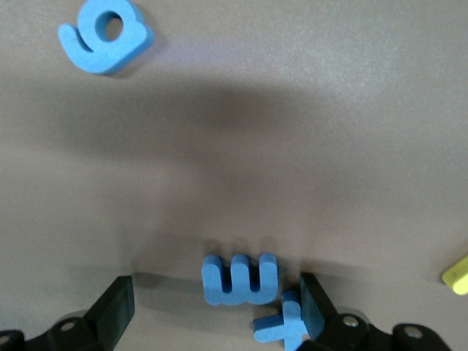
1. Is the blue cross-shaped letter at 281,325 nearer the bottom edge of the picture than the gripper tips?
Yes.
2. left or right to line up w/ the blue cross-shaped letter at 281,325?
That's right.
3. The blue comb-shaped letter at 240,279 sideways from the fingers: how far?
My estimate is 0.013 metres right.
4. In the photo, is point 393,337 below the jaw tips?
Yes.
